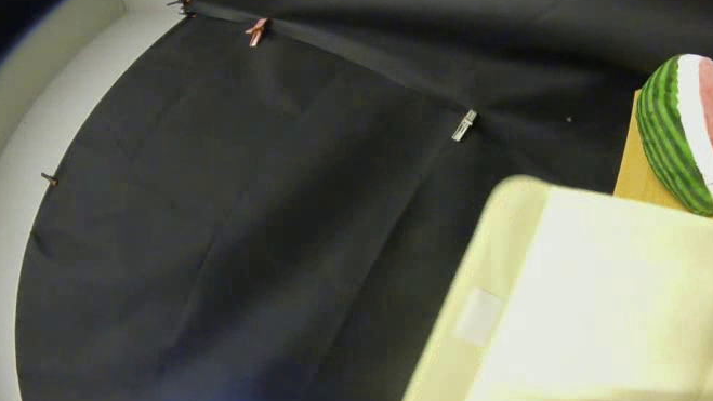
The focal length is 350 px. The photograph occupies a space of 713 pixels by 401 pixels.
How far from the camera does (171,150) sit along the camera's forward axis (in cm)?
89.6

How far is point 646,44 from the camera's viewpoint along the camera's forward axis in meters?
0.453

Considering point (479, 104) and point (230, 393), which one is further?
point (479, 104)

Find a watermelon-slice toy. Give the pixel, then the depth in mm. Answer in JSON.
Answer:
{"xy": [694, 134], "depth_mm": 291}

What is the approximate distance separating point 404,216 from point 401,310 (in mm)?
269

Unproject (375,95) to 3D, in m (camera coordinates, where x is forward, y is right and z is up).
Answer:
(0.965, 0.037, 0.340)

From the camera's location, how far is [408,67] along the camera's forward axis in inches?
36.36

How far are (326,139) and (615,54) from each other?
712 mm

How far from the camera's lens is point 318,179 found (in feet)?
2.937

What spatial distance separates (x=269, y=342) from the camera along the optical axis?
0.778 m

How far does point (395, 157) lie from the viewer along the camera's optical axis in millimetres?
923

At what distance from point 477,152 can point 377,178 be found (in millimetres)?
291

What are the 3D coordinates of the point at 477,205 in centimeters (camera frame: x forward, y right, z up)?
(90.0, 31.5, -1.0)

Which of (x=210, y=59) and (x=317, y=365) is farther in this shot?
(x=210, y=59)

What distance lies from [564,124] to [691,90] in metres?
0.528

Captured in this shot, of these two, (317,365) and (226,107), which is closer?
(317,365)

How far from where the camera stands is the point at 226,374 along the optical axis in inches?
29.33

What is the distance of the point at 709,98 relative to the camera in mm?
268
